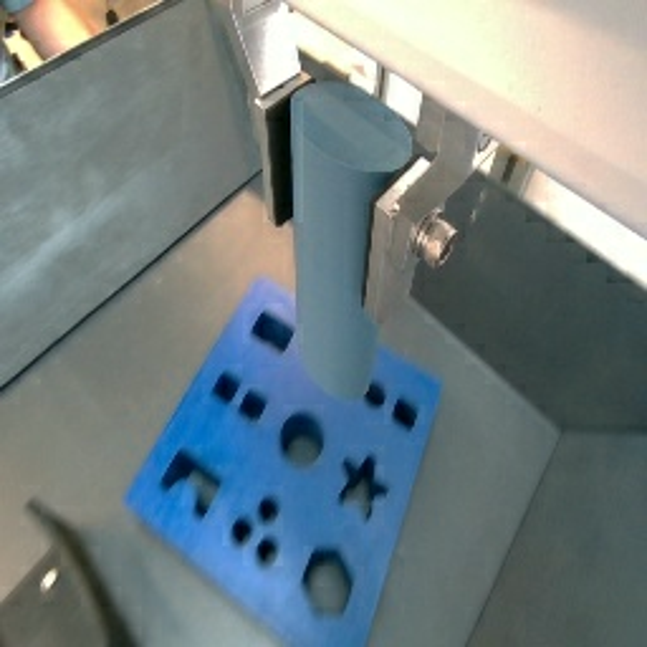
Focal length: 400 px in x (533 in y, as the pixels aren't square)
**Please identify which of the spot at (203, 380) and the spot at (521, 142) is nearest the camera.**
the spot at (521, 142)

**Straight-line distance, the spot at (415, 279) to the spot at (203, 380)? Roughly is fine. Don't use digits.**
twenty-eight centimetres

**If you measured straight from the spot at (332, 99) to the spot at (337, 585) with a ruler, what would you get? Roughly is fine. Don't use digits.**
thirty-four centimetres

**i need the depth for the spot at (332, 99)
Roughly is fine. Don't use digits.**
twelve centimetres

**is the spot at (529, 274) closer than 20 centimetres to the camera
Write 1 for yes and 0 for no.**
0

